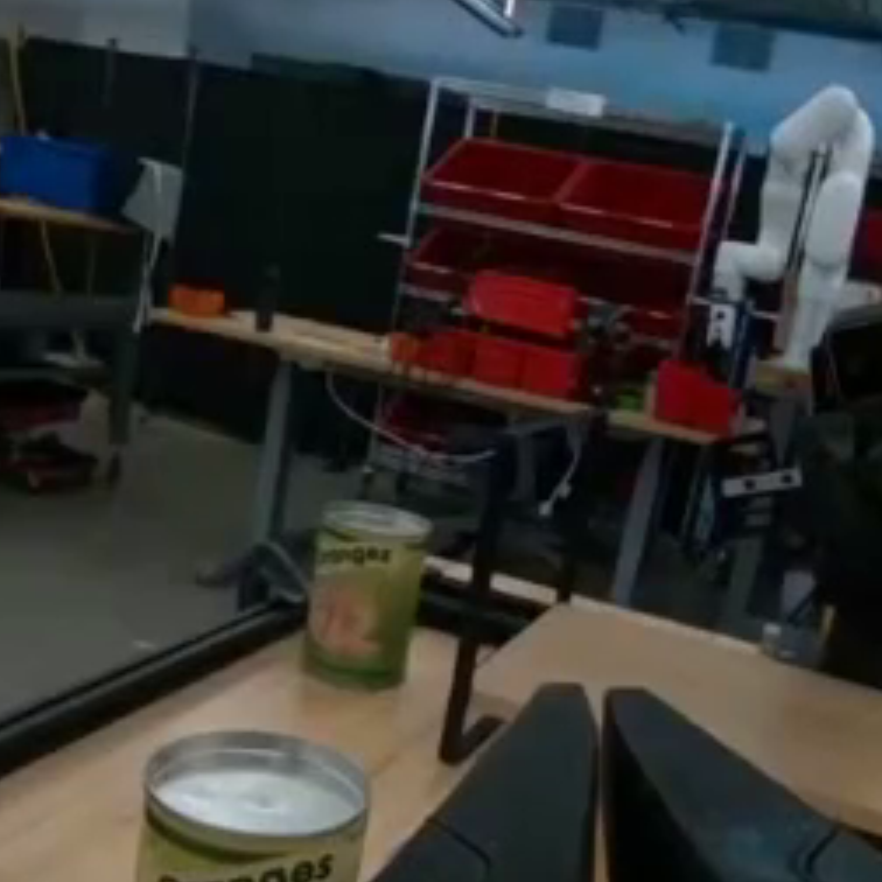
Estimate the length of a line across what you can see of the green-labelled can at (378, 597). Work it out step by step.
True span ≈ 6.4 cm
Opposite edges: (312, 586), (416, 604)
Span in the image = √((416 - 312)² + (604 - 586)²) = 106 px
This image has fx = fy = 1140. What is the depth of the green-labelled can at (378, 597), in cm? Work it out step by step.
Depth = focal length × true span / span in the image = 1140 × 6.4 / 106 = 68.8 cm
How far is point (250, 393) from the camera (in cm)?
525.7
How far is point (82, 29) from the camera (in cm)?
476.5
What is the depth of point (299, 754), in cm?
35.9
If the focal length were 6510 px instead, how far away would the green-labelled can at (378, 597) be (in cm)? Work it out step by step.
Depth = focal length × true span / span in the image = 6510 × 6.4 / 106 = 393.1 cm
